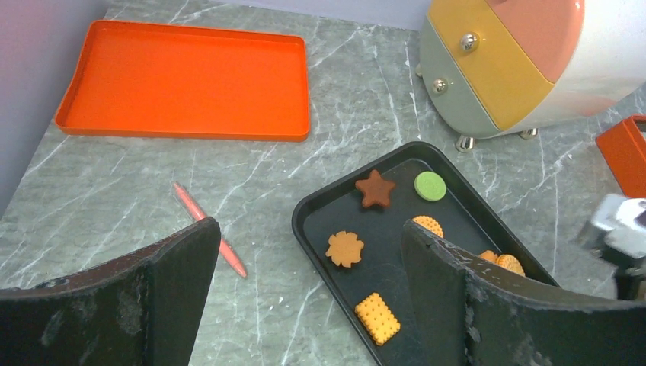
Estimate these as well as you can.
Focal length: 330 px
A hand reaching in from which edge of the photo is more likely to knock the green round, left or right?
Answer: Right.
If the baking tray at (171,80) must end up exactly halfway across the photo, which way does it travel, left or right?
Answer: Right.
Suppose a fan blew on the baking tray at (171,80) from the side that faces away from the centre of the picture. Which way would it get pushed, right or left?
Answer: Right.
